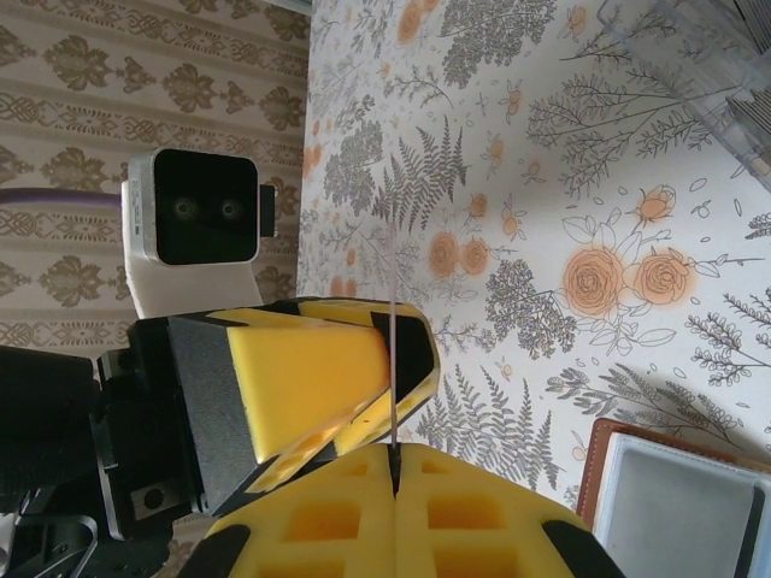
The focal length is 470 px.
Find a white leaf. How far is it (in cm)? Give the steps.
Pixel: (654, 337)
Opposite edges: (639, 337), (672, 337)
Size in pixels = 672 - 639 = 33 px
Real size ≈ 1.6 cm
Distance from the camera = focal length × real size / size in pixels = 470 × 1.6 / 33 = 22.8 cm
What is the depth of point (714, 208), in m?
0.222
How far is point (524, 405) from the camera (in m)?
0.321
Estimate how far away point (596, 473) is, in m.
0.230
